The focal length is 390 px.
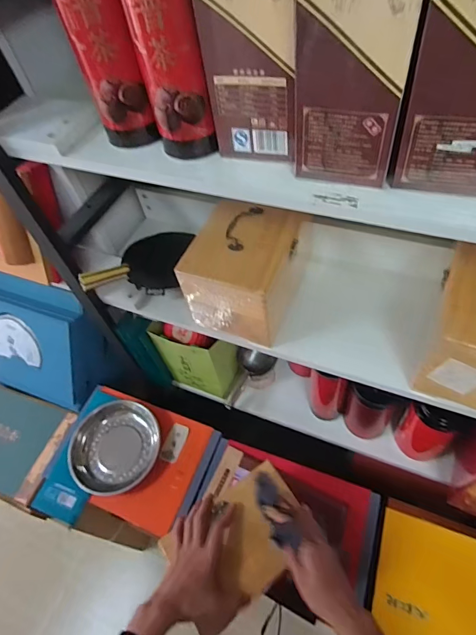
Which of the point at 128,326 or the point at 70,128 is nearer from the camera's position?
the point at 70,128

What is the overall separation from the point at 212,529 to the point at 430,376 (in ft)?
1.361

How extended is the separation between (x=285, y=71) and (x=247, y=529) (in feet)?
2.149

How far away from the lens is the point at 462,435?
74.1 cm

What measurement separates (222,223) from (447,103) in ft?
1.284

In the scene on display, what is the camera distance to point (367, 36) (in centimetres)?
28.3

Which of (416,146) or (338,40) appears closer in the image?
(338,40)

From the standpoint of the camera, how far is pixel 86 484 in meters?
0.864

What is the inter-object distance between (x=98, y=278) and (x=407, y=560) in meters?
0.889

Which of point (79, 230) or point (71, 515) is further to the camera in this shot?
point (71, 515)

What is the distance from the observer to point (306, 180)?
0.402 metres

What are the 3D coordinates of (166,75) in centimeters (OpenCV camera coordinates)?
(-7.1, -24.0, 37.4)

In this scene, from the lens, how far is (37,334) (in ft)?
3.245

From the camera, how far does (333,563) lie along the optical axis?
23.55 inches

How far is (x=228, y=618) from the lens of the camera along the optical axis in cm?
58.5

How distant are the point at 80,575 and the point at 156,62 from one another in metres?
1.846

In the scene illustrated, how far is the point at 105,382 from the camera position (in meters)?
1.097

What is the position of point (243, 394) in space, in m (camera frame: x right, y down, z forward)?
(0.014, 0.182, 0.959)

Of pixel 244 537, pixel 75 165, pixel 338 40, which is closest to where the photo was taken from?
pixel 338 40

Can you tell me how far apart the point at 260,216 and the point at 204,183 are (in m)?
0.188

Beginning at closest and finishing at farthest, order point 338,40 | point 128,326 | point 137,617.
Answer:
1. point 338,40
2. point 137,617
3. point 128,326

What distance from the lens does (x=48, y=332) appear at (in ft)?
3.197

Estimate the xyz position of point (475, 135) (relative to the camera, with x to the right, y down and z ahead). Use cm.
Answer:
(19.8, -15.2, 31.5)
